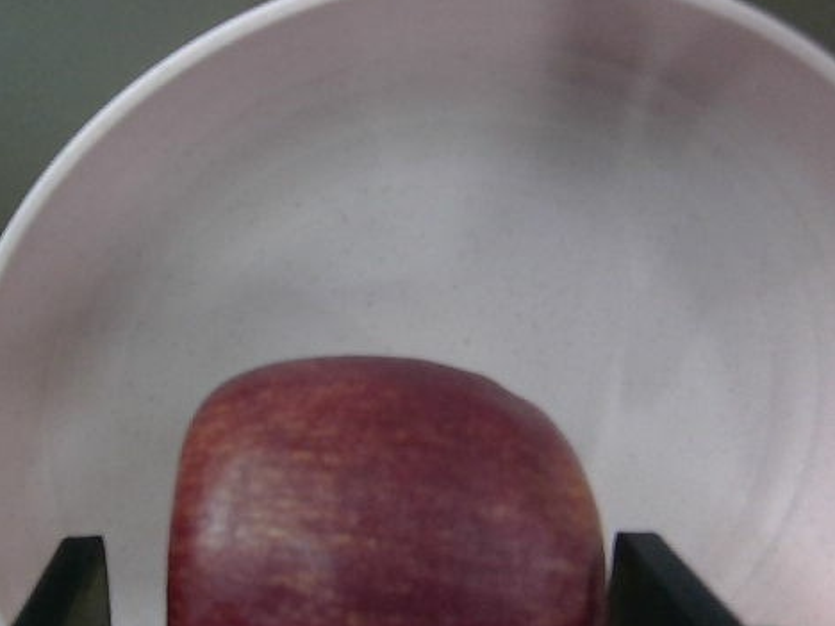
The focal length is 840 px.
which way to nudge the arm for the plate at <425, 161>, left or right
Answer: right
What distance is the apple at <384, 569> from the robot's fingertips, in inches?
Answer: 2
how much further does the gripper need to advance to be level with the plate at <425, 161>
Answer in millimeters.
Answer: 14
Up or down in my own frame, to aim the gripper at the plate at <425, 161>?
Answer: up
